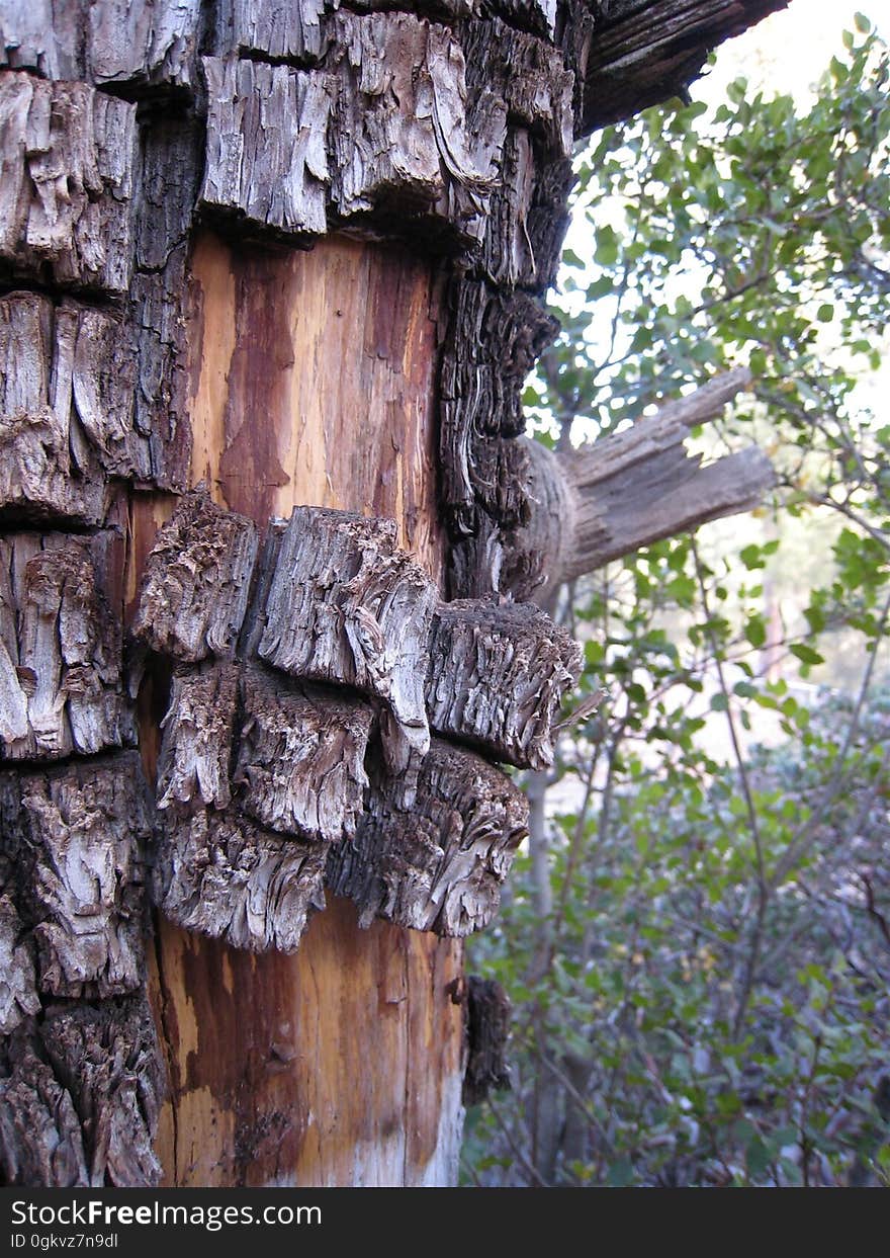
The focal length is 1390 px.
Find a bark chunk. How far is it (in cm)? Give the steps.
Position in the image: (353, 617)
Edge pixels: (300, 507), (417, 756)
Size in pixels = sqrt((417 - 300)^2 + (756 - 507)^2) = 275 px
Physical size: about 8.5 cm
Distance = focal length * physical size / size in pixels = 1390 * 8.5 / 275 = 43.0 cm
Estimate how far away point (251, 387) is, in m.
0.462
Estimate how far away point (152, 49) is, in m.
0.443
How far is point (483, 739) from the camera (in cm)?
46.3
